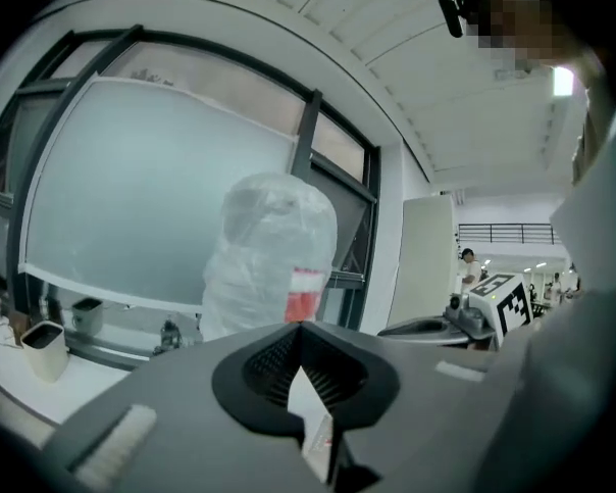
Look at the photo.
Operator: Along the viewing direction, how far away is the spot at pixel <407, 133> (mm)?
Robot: 1423
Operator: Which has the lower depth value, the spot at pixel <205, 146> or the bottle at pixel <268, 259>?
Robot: bottle at pixel <268, 259>
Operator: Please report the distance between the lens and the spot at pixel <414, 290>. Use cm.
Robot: 107.4
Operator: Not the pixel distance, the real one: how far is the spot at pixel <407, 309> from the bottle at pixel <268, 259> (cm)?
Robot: 131.7
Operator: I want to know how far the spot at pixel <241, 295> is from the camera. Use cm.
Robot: 20.6
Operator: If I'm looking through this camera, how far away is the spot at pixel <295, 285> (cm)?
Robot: 22.6
